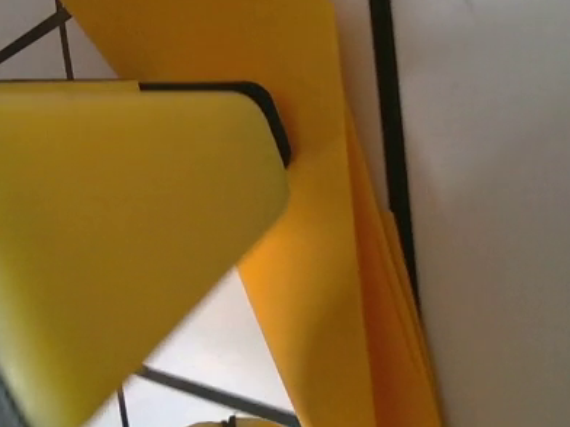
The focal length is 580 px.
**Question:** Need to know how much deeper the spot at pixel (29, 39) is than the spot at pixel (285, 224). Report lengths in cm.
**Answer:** 6.8

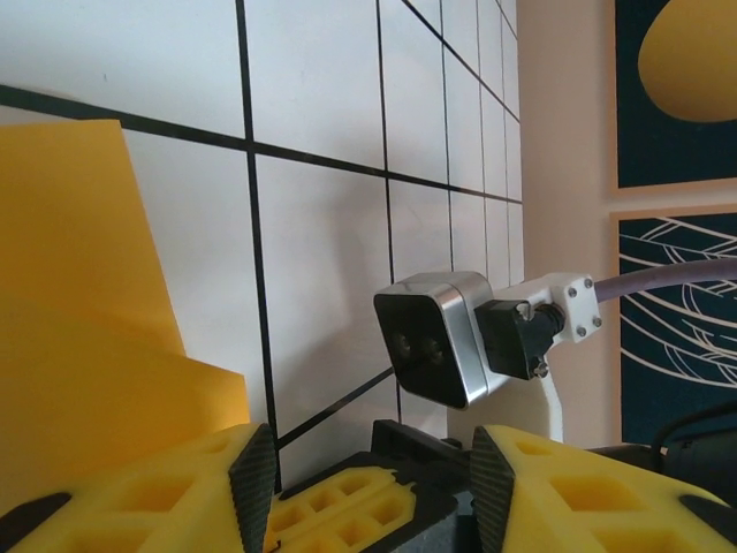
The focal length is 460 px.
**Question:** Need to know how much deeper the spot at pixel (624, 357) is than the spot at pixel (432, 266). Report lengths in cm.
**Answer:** 31.7

